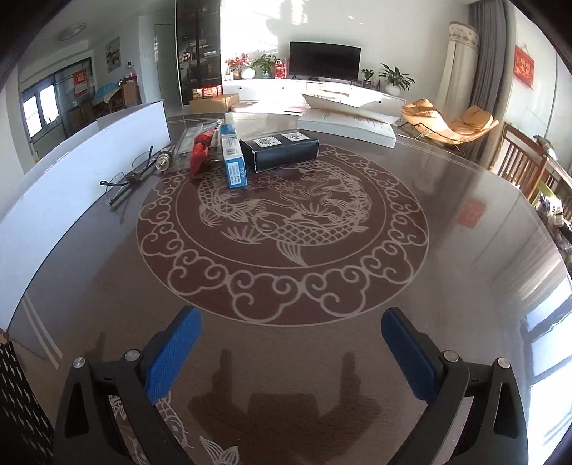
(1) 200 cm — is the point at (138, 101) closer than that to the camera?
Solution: no
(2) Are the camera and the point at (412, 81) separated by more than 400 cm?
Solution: no
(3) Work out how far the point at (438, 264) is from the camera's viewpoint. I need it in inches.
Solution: I'd estimate 7.4 in.
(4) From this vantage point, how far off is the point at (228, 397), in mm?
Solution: 112 mm.
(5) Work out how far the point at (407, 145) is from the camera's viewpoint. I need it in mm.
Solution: Maybe 414 mm.
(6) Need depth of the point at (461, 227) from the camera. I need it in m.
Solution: The point at (461, 227) sits about 0.231 m away.
